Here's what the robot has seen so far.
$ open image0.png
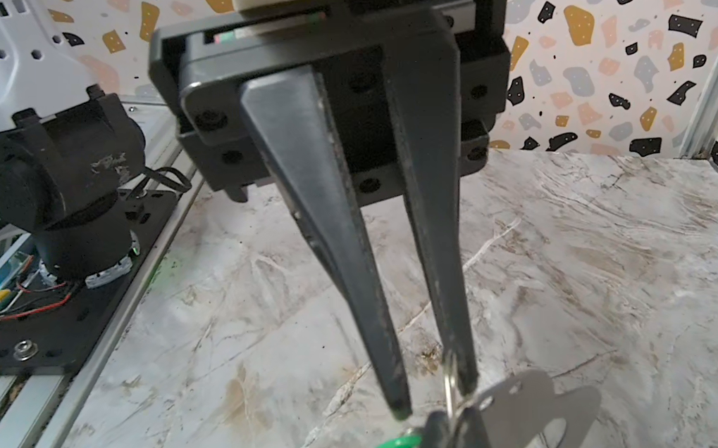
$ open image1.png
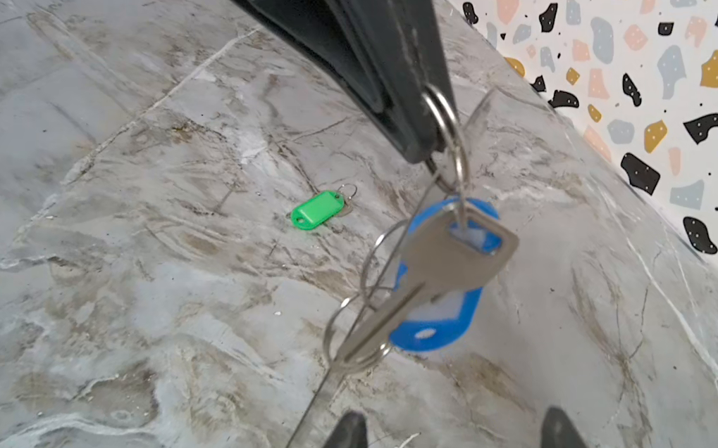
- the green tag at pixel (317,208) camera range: 395 millimeters.
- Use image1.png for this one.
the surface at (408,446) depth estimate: 296 millimeters.
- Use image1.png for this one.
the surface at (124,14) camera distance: 521 millimeters.
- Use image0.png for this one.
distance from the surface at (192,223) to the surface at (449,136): 457 millimeters.
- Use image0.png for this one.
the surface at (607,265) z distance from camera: 481 millimeters.
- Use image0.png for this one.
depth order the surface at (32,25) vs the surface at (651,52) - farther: The surface at (651,52).
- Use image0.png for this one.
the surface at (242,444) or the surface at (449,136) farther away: The surface at (242,444).
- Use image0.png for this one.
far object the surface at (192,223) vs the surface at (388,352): The surface at (192,223).
